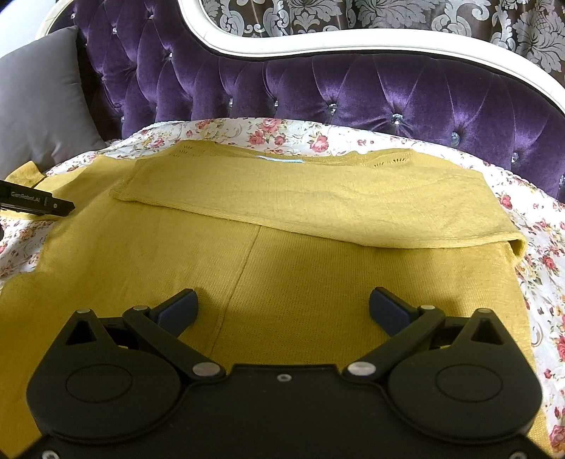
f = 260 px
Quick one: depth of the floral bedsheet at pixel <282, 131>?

346 mm

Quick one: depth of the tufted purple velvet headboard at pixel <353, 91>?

336 mm

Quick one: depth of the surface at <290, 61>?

373 mm

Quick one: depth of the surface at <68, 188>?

277 mm

